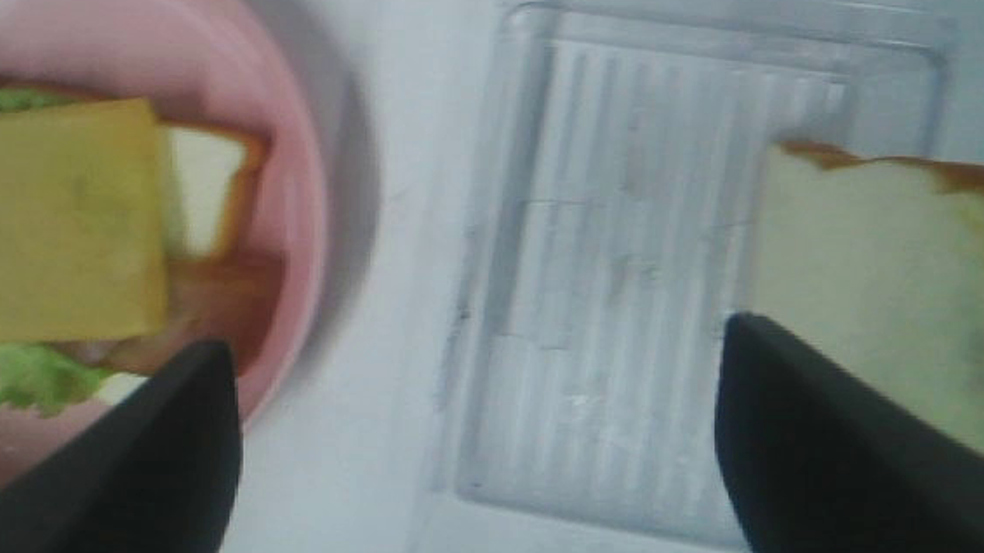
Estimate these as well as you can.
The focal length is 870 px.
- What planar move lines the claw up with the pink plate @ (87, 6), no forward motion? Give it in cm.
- Left: 13.4 centimetres; up: 1.2 centimetres.
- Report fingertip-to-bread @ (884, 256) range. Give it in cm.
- 15.1 centimetres.
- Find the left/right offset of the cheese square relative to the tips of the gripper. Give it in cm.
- Left: 14.3 centimetres.
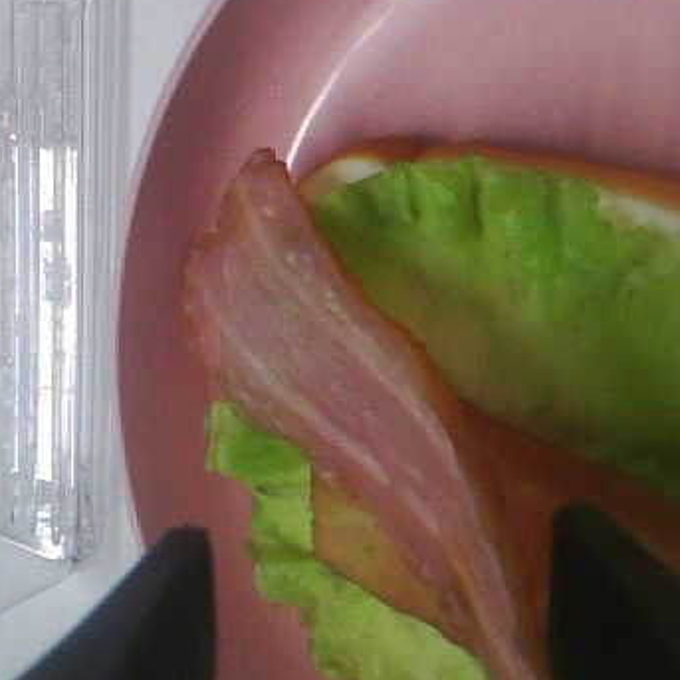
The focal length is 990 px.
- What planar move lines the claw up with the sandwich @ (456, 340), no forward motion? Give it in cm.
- Right: 1.8 centimetres; up: 0.9 centimetres.
